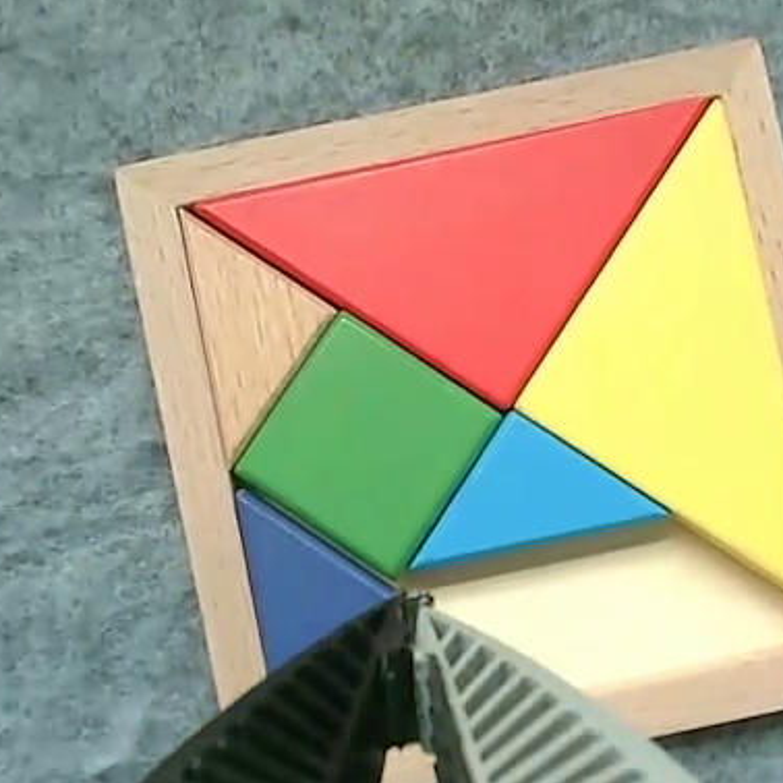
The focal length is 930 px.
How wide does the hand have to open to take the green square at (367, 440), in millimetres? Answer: Approximately 36 millimetres
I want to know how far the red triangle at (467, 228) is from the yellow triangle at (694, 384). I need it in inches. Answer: Approximately 2.0 inches
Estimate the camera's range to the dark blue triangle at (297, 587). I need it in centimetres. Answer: Approximately 16.7 centimetres
